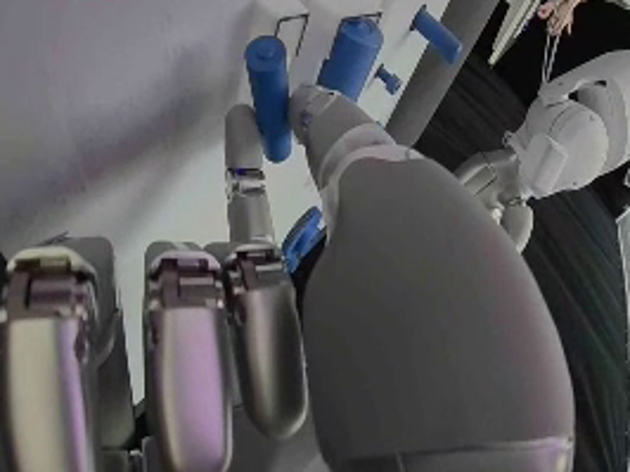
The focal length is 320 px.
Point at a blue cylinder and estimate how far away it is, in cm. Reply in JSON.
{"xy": [358, 43], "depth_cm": 14.2}
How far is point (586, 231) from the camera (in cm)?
157.5
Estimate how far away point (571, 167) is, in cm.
28.7
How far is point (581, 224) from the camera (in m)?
1.578
